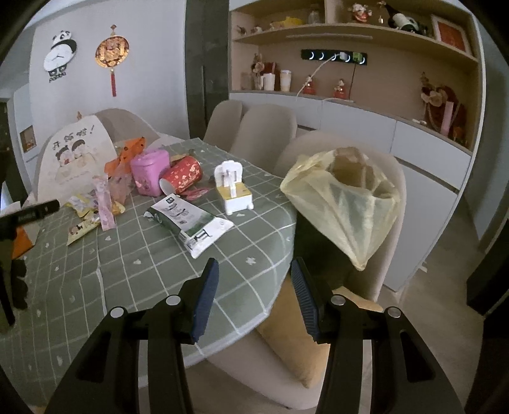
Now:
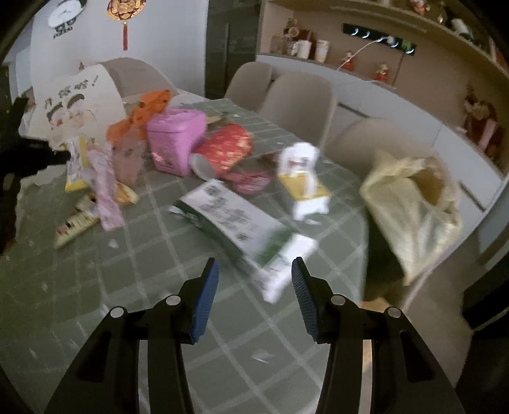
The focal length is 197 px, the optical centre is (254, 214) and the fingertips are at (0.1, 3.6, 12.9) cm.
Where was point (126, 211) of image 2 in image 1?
[117, 218]
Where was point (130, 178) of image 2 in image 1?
[122, 199]
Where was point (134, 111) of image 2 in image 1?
[121, 153]
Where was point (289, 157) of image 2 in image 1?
[220, 172]
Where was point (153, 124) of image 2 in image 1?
[134, 161]
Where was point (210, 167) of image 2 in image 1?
[171, 187]
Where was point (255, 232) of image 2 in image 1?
[191, 219]
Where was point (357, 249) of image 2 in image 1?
[278, 230]
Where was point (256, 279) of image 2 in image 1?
[187, 243]
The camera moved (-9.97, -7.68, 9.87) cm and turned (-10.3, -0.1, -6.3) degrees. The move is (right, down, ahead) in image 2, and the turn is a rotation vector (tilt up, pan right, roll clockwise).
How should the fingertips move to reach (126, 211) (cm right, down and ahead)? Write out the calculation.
In image 1: (117, 218)
Lens distortion: significant, but it mostly cancels in the depth
Corrected for the turn = (117, 218) rotated by (10.3, 0.1, 6.3) degrees = (117, 167)
Disparity in y = 167 - 211 = -44 px
Pixels from centre = 167 - 214 = -47 px
Depth = (focal length × move down - pixels from centre × move ahead) / disparity = (197 × (-7.68) - (-47) × 9.87) / (-44) = (-1512.96 - (-463.89)) / (-44) = -1049.07 / (-44) = 23.8 cm
Right of the camera ≈ -18.4 cm
Down from the camera ≈ -0.4 cm
From the fingertips = (right, down, depth) - fingertips = (-18.4, -0.4, 23.8) - (0.1, 3.6, 12.9) = (-18.5, -4.0, 10.9) cm
Between the fingers? no
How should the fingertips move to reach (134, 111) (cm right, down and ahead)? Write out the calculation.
In image 1: (121, 153)
Lens distortion: too large to triangulate
Estimated depth ≈ 20.8 cm
Right of the camera ≈ -16.8 cm
Down from the camera ≈ -14.3 cm
From the fingertips = (right, down, depth) - fingertips = (-16.8, -14.3, 20.8) - (0.1, 3.6, 12.9) = (-16.9, -17.9, 7.9) cm
Between the fingers? no
